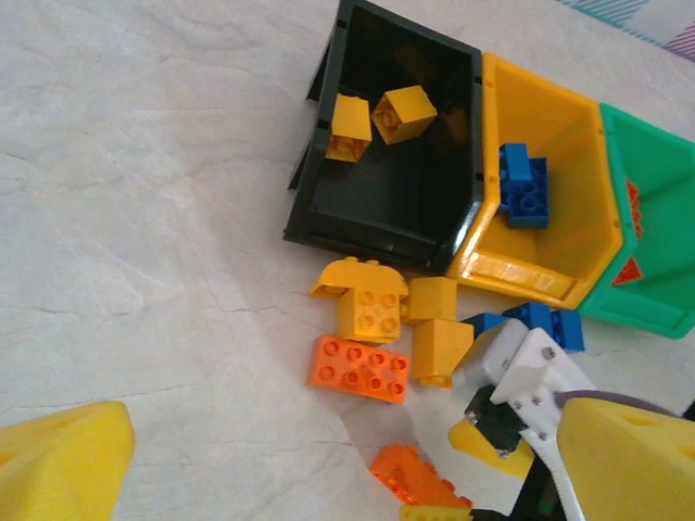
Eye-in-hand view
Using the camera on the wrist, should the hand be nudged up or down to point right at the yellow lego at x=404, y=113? Up.
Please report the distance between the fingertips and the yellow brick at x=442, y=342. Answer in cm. About 20.9 centimetres.
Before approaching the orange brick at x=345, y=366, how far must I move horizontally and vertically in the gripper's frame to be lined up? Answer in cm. 0.3 centimetres right, 10.8 centimetres down.
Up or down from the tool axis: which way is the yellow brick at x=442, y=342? Down.
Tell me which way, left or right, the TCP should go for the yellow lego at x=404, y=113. Right.
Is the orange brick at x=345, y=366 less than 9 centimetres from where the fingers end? No.
